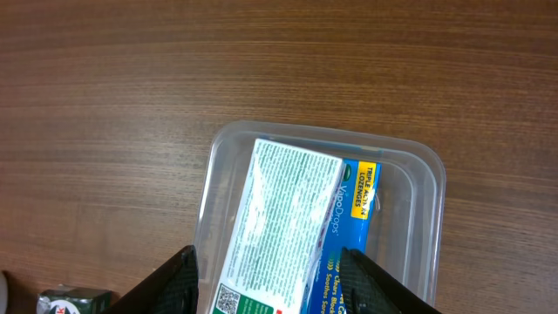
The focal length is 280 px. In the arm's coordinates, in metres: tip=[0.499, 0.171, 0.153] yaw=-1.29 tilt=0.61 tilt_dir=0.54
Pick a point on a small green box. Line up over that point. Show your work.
Small green box: at (64, 300)
Where the gripper would land: (296, 238)
Offset right in the image ≈ -0.230 m
Offset up in the image ≈ -0.074 m
Image right, in the arm's axes = (cos(yaw), sin(yaw)) = (cos(-1.29), sin(-1.29)) = (0.277, -0.961)
Image up, in the arm's axes = (-sin(yaw), cos(yaw)) = (0.961, 0.277)
Move = offset right * image right + offset up * image up = -0.230 * (0.277, -0.961) + (-0.074) * (0.961, 0.277) = (-0.135, 0.201) m
Target = tip + move = (0.499, 0.171) + (-0.135, 0.201) = (0.364, 0.372) m
Length of the move = sqrt((-0.135)^2 + 0.201^2) = 0.242 m
Lined up before the move (within 0.02 m)? 0.242 >= 0.02, so no
